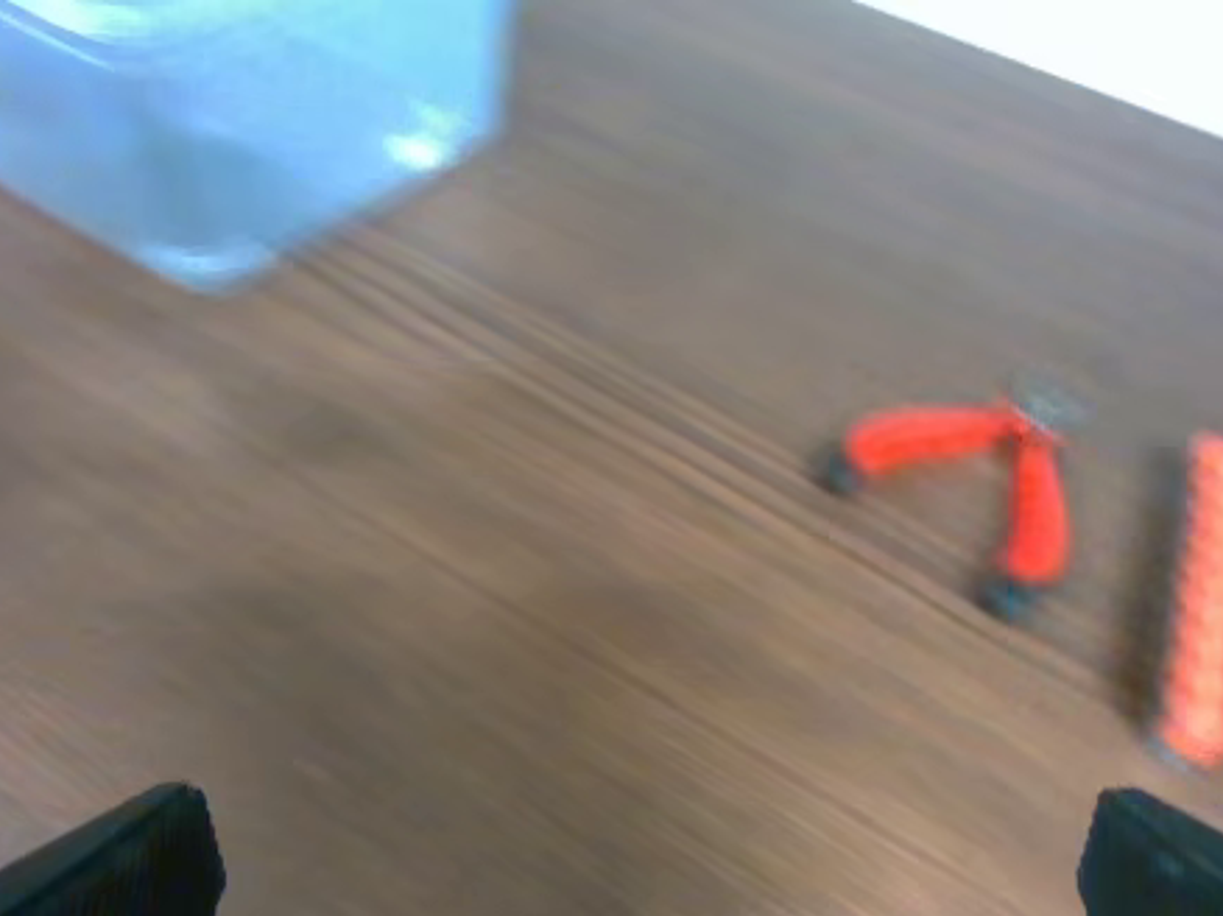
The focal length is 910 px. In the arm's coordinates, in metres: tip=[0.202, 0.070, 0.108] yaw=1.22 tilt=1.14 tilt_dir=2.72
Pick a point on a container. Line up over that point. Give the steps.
Container: pixel (208, 124)
Going straight down, the gripper lands: below the picture
Error right in the picture ~ -0.125 m
Error up in the picture ~ 0.224 m
Picture right, in the arm's axes = (cos(yaw), sin(yaw)) = (cos(1.22), sin(1.22)) = (0.344, 0.939)
Picture up, in the arm's axes = (-sin(yaw), cos(yaw)) = (-0.939, 0.344)
Move = error right * picture right + error up * picture up = -0.125 * (0.344, 0.939) + 0.224 * (-0.939, 0.344) = (-0.253, -0.040) m
Goal = tip + move = (0.202, 0.070) + (-0.253, -0.040) = (-0.051, 0.030) m
Distance to move = sqrt((-0.253)**2 + (-0.040)**2) = 0.256 m
Already lined up (within 0.02 m)? 0.256 >= 0.02, so no
